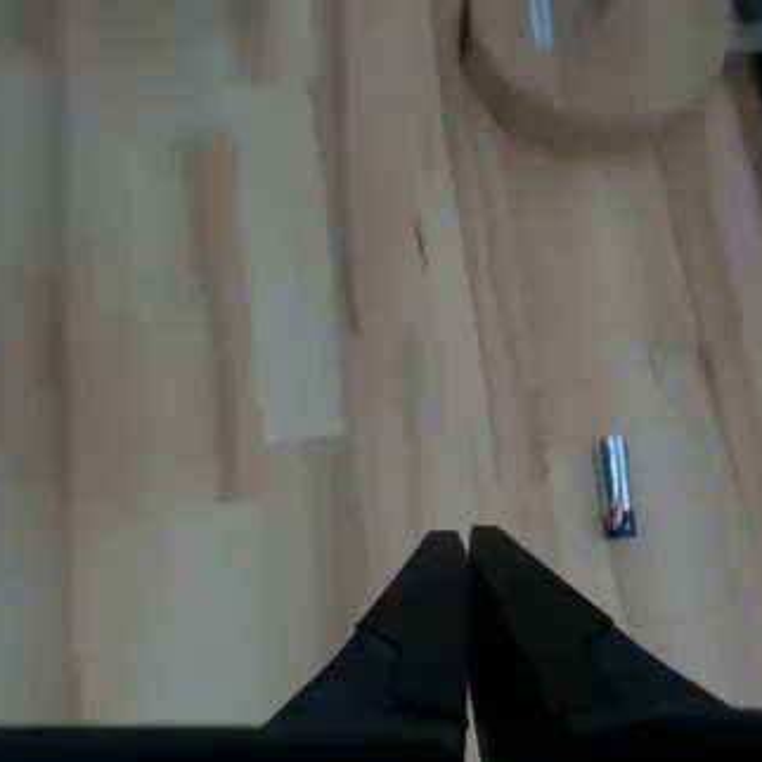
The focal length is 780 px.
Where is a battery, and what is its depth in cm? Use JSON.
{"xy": [614, 472], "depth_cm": 37.2}
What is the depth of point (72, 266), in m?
0.39
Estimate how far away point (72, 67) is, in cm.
42.2
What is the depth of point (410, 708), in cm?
6.0
